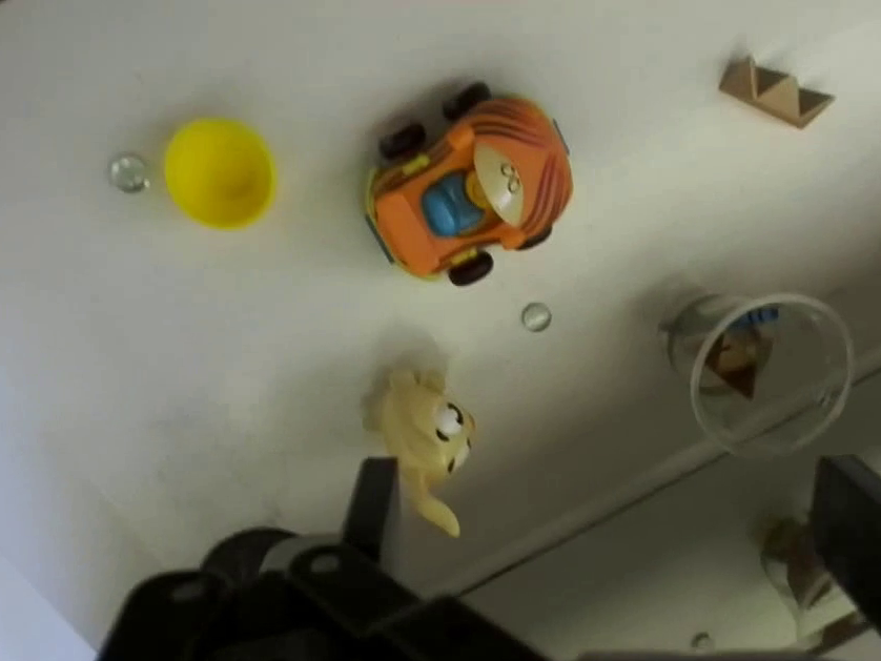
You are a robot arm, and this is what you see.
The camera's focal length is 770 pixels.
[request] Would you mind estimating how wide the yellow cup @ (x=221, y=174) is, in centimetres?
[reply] 6.2 centimetres
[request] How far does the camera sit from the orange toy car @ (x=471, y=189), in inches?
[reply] 16.7 inches
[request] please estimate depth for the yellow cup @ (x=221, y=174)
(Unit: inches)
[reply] 17.7 inches
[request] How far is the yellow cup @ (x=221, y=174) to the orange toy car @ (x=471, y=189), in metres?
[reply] 0.148 metres
